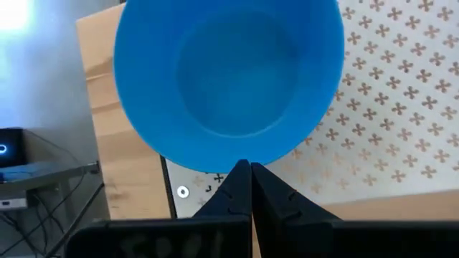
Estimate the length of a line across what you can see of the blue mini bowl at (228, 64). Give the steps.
Real size ≈ 12.0 cm
Edge pixels: (117, 86), (337, 86)
Size in the image = 337 - 117 = 220 px
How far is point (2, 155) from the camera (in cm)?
137.7
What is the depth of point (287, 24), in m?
0.144
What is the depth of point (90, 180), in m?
1.362
